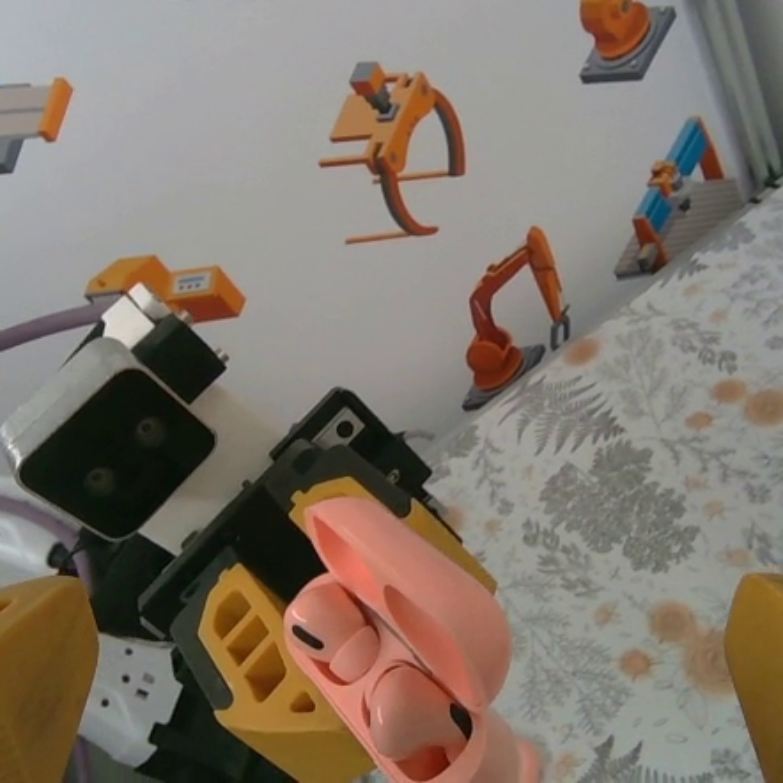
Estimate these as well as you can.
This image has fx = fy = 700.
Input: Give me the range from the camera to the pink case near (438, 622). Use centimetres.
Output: Looks like 12.3 centimetres.
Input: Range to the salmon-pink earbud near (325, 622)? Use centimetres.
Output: Roughly 14.8 centimetres.
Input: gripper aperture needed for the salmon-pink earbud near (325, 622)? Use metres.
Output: It measures about 0.015 metres.
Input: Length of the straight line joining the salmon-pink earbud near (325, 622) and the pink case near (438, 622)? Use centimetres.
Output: ~3.5 centimetres
